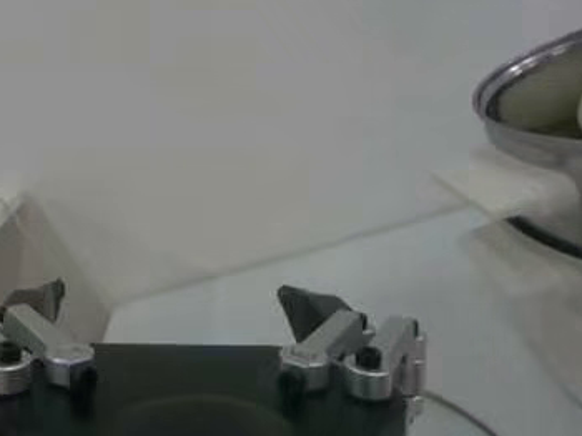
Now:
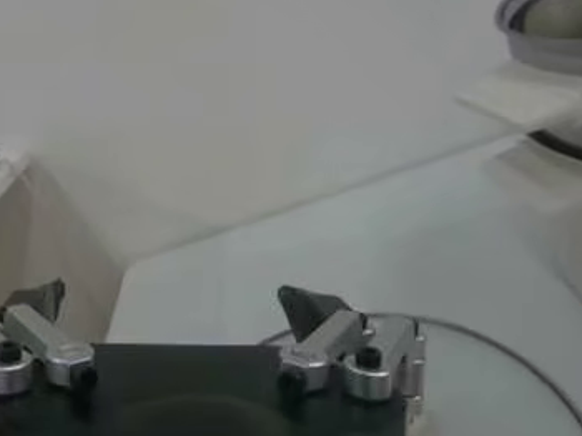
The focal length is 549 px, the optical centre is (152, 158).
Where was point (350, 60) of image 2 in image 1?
[340, 120]
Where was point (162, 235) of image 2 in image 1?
[150, 279]
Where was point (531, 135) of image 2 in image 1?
[502, 219]
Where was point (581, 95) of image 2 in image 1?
[545, 189]
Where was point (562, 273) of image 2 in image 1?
[536, 346]
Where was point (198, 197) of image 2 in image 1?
[187, 244]
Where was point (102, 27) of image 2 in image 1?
[101, 75]
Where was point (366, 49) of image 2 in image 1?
[356, 110]
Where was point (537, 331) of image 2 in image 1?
[509, 405]
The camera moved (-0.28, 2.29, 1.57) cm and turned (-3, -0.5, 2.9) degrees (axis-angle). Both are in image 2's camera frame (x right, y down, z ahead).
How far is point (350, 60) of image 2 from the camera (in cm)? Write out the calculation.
Match in image 1: (340, 120)
Lens distortion: small
Without the rotation = (340, 120) rotated by (3, 0.5, -2.9) degrees = (344, 81)
Disparity in y = 81 - 60 = 21 px
Pixels from centre = 81 - 158 = -77 px
Depth = (focal length · move down - pixels from centre · move ahead) / disparity = (549 · 2.29 - (-77) · 1.57) / 21 = (1257.21 - (-120.89)) / 21 = 1378.1 / 21 = 65.6 cm
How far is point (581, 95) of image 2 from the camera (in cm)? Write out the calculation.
Match in image 1: (545, 189)
Lens distortion: too large to triangulate
Estimated depth ≈ 28.7 cm
